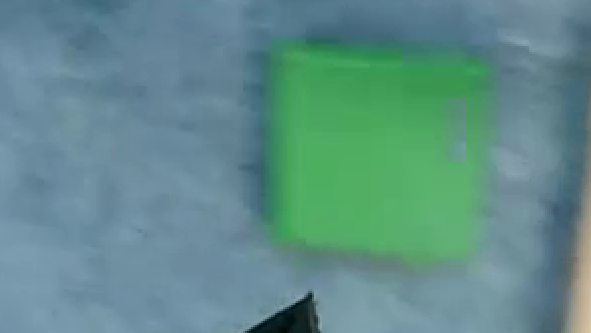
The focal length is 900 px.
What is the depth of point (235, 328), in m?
0.173
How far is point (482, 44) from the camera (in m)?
0.155
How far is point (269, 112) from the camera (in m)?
0.159
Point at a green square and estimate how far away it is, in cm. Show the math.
Location: (377, 132)
Edge pixels: (270, 144), (486, 161)
Size in the image = sqrt((486 - 270)^2 + (161 - 144)^2) = 217 px
Physical size ≈ 3.7 cm
Distance from the camera = focal length * physical size / size in the image = 900 * 3.7 / 217 = 15.3 cm
